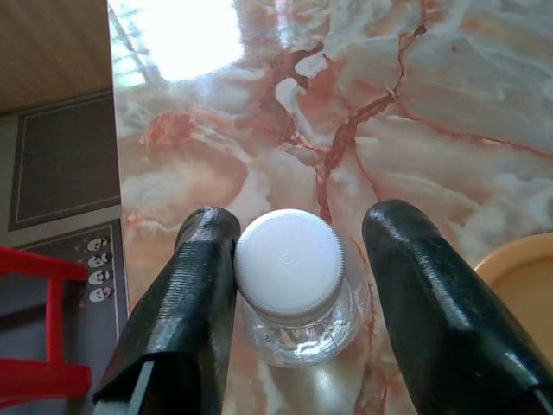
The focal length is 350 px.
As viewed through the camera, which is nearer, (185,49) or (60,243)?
(185,49)

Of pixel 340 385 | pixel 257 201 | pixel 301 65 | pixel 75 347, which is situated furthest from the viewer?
pixel 75 347

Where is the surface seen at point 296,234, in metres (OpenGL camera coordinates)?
(0.005, -0.007, -0.091)

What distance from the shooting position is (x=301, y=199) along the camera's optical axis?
245 mm

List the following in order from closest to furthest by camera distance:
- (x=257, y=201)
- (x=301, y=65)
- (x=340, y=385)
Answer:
(x=340, y=385)
(x=257, y=201)
(x=301, y=65)

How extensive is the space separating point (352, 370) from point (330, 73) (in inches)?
9.04

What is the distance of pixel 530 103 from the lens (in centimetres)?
27.2

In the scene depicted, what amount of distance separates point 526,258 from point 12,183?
52.91 inches

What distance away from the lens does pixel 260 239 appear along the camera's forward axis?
93 millimetres

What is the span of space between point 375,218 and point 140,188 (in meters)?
0.208

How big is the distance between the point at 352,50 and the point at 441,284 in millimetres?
292

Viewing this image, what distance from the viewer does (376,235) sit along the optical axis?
93 mm

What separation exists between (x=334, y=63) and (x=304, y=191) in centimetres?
12.9

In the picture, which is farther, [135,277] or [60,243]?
[60,243]

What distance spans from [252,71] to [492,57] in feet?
0.674

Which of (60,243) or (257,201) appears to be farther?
(60,243)

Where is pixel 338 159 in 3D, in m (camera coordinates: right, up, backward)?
(0.043, 0.035, -0.258)

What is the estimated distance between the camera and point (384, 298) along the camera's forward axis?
3.51 inches

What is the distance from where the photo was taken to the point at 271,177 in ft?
0.837

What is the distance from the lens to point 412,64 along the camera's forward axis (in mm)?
297

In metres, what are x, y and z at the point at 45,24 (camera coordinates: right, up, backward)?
(-0.637, 0.495, -0.951)

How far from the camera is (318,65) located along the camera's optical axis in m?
0.304

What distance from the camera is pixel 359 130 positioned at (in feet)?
0.881
